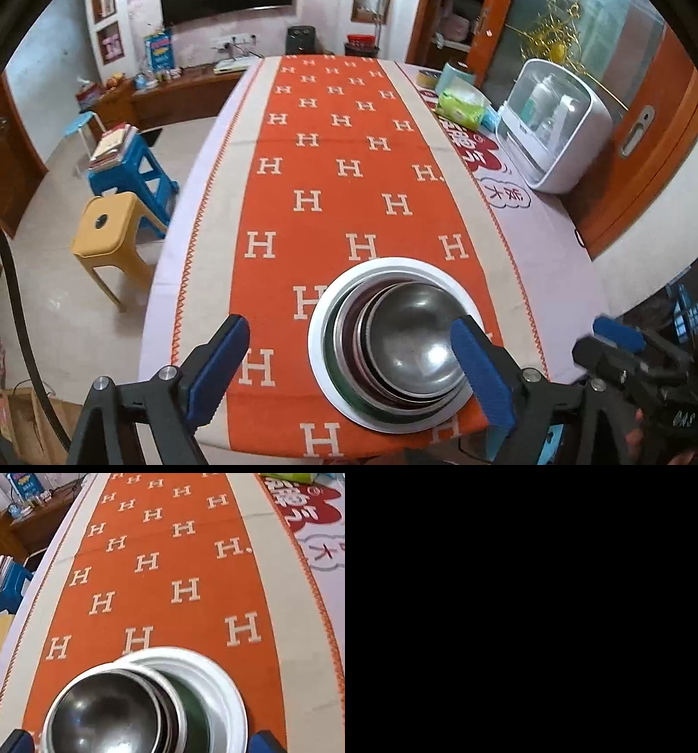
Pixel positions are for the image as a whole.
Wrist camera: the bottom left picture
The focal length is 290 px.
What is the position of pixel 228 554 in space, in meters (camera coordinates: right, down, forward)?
(0.094, -0.100, 0.465)

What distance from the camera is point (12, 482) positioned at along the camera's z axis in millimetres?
2096

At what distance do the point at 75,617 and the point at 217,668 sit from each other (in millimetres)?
281

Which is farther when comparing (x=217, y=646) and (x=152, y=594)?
(x=152, y=594)

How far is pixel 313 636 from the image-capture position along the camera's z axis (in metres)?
0.327

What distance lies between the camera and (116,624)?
43.8 cm

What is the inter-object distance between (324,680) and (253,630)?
11.4 cm

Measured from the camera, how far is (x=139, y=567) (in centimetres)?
51.2

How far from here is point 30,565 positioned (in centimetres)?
228.5

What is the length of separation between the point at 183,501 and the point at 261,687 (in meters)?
0.469

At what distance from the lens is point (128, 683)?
0.821ft

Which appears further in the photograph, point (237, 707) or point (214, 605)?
point (214, 605)

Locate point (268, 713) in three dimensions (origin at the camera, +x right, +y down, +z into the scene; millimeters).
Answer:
(108, 106, 286)

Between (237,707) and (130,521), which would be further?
(130,521)

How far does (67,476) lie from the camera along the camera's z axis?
220.5cm

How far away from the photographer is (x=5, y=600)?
1260mm

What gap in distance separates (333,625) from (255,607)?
110 mm
